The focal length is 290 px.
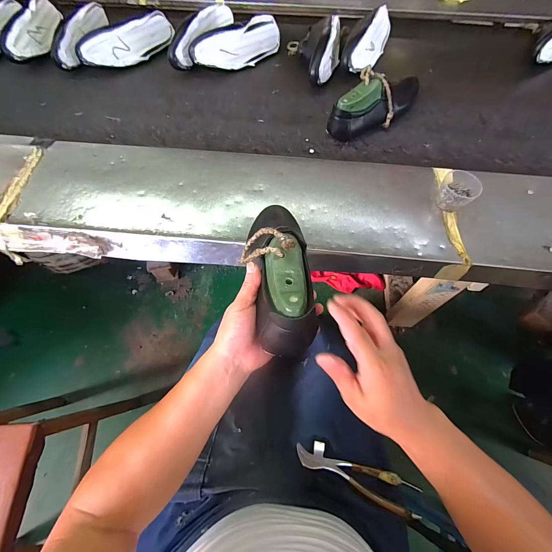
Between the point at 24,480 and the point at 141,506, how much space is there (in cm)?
39.6

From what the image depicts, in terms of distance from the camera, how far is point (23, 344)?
1.133 meters

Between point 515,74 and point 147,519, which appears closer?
point 147,519

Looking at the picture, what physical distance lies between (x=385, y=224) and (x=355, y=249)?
3.27 inches

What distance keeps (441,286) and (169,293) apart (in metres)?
0.992

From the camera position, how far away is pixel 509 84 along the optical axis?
78.0cm

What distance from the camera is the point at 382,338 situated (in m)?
0.294

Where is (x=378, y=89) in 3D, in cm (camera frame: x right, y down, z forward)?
(22.4, -40.7, 63.3)

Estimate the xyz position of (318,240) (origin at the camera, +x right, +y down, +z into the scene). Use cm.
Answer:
(7.5, -6.2, 51.0)

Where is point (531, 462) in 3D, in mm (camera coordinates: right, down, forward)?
(852, 621, 968)

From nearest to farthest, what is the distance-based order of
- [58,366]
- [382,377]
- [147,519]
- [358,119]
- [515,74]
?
[382,377] < [147,519] < [358,119] < [515,74] < [58,366]

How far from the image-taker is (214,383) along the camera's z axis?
1.120ft

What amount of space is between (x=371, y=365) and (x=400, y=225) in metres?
0.330

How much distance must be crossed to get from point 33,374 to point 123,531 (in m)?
1.075

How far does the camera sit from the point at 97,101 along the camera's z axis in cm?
74.9

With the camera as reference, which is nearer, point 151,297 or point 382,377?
point 382,377

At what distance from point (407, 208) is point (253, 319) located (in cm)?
37.6

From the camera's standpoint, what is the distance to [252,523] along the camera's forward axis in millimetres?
358

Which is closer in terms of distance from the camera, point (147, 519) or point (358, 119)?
point (147, 519)

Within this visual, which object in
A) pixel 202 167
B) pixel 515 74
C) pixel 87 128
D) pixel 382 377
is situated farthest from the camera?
pixel 515 74

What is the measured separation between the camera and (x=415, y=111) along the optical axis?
72.8cm

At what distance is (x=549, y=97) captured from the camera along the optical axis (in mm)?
756

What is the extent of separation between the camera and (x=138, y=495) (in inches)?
11.68
